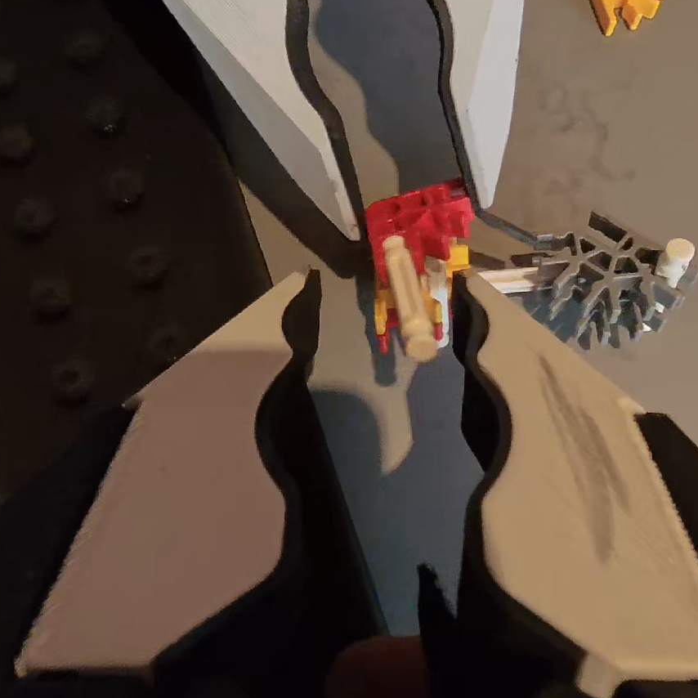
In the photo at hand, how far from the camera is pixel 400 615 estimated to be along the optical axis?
0.155m

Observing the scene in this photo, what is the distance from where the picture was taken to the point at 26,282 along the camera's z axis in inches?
6.46

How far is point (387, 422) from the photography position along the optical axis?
6.57 inches

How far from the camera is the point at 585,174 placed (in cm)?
17.8

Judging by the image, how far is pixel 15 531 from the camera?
78 mm

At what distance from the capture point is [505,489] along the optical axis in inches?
3.16

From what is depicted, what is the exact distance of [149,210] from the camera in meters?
0.166

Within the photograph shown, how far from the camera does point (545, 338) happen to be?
0.357 ft
